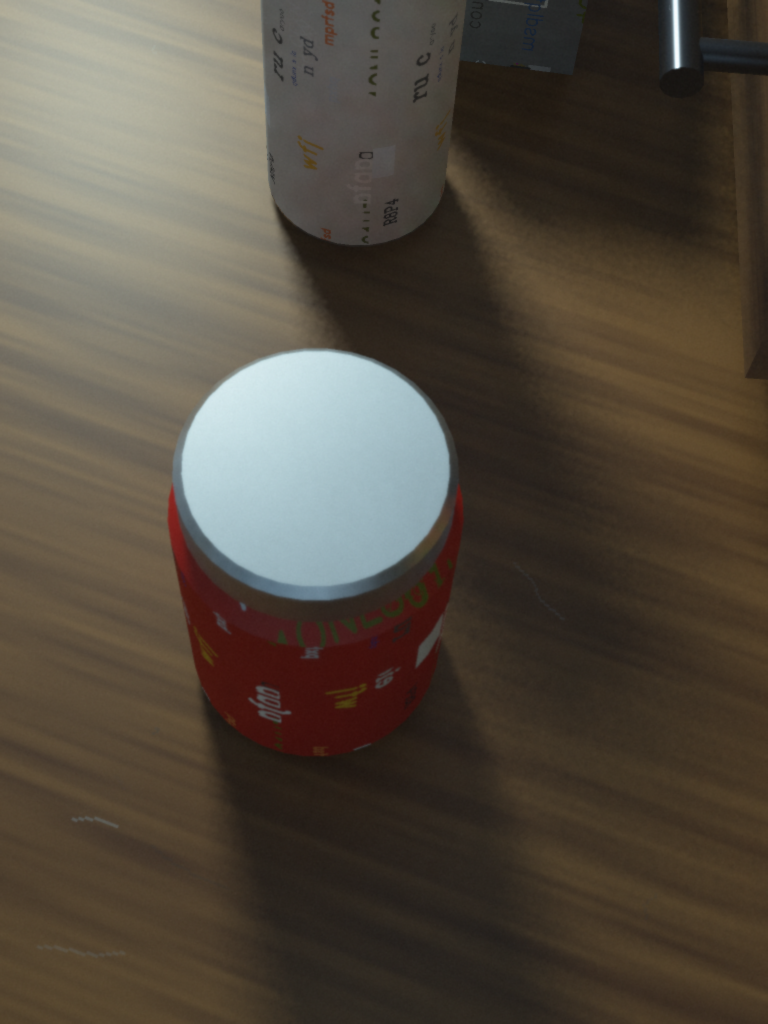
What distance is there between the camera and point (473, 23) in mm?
466

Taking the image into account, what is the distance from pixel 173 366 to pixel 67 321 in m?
0.034

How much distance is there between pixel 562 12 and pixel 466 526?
0.543 feet

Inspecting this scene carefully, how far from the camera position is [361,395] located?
31.1 cm

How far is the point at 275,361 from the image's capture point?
31.3cm

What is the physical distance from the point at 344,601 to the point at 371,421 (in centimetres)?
3.9

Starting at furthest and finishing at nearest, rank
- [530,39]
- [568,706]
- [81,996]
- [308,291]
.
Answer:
[530,39] → [308,291] → [568,706] → [81,996]

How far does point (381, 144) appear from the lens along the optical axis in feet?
1.324

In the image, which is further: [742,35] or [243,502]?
[742,35]

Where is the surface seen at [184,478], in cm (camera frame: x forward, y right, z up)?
(30.0, -4.0, 0.7)

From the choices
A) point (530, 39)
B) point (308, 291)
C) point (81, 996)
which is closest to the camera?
point (81, 996)

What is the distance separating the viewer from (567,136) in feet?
1.541

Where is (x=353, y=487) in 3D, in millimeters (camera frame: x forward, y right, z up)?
(301, -6, 5)

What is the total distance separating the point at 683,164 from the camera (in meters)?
0.467

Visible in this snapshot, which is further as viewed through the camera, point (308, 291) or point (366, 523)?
point (308, 291)

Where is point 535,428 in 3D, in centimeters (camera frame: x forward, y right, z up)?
(42.2, 4.2, 2.3)

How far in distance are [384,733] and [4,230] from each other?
0.191 meters

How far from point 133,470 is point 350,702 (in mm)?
108

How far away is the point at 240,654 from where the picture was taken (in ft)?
1.055

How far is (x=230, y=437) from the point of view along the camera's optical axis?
305mm

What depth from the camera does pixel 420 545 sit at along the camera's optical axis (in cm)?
29.6
